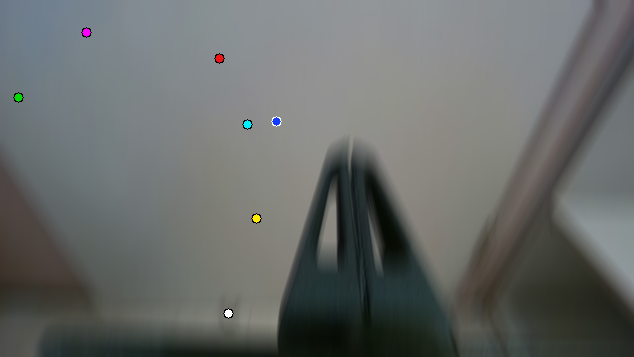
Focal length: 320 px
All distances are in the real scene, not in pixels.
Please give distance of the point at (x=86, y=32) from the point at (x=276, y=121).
I'd say 11.3 in.
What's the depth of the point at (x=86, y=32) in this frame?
Looks like 17.1 in.
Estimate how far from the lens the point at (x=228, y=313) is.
The point at (x=228, y=313) sits about 32.8 in away.
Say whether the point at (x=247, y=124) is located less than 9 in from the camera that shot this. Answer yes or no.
no
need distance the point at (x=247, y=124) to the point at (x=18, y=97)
Roughly 13.8 in in a straight line.
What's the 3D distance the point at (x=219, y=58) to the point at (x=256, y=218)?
Somewhere around 12.5 in.
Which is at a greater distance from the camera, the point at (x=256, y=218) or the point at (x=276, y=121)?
I think the point at (x=256, y=218).
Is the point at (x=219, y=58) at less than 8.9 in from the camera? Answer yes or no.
no
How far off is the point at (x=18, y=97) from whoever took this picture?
The camera is 19.1 in from the point at (x=18, y=97).
